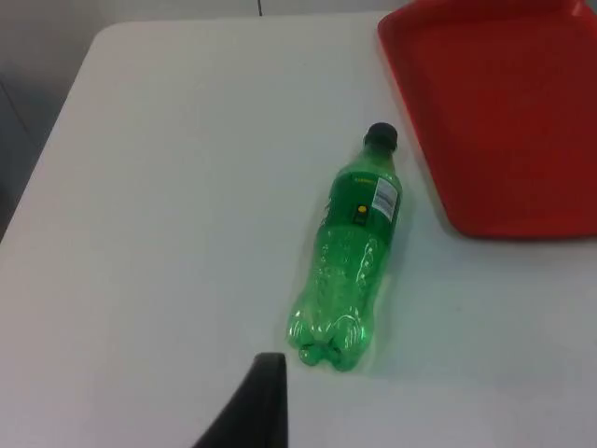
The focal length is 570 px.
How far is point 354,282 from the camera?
42.1 centimetres

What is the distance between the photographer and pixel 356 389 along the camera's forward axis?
0.415 metres

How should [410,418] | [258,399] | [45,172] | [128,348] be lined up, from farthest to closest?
[45,172] > [128,348] > [410,418] > [258,399]

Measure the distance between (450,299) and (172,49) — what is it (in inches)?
18.30

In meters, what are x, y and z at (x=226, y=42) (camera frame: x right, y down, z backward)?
(-0.094, -0.236, -0.708)

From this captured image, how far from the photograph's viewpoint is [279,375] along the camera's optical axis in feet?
0.344

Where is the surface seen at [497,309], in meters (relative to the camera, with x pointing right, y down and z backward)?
(0.153, 0.059, -0.451)

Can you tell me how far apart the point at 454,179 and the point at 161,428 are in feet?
1.096

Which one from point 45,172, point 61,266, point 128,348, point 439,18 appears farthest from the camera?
point 439,18

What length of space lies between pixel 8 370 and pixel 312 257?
0.252 m

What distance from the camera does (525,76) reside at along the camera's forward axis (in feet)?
2.073

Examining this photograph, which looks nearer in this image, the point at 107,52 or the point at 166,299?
the point at 166,299

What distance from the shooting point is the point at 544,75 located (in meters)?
0.630

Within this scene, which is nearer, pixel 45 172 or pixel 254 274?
pixel 254 274

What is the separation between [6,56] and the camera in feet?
2.605

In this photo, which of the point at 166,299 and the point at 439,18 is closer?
the point at 166,299

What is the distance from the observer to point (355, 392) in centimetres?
41.4

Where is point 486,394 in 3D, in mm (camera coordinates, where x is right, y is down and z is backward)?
(130, 113, -408)

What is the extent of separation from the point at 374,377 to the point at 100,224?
0.287m

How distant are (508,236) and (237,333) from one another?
24.5 centimetres

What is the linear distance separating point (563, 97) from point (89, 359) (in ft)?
1.721

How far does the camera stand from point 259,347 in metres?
0.441

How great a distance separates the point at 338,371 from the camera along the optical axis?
42.5 cm
